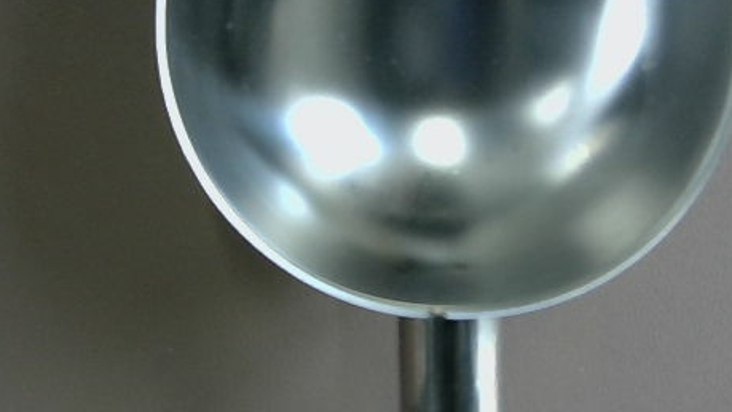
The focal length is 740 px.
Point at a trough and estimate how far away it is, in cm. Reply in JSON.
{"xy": [445, 7], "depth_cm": 13.9}
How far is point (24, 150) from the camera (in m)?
0.16
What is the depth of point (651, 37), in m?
0.13
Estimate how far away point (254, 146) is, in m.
0.13
